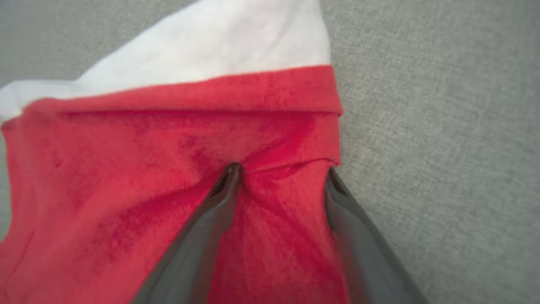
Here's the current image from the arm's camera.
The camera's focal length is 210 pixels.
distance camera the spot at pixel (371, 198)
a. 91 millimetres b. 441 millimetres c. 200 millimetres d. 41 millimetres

a

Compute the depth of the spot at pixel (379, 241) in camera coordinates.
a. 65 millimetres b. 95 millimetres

a

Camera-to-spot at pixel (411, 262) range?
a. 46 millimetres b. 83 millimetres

b

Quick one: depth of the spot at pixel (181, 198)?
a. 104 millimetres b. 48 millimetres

a

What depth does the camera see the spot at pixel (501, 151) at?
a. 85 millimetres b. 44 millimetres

a

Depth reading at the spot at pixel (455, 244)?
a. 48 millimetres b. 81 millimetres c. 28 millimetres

b

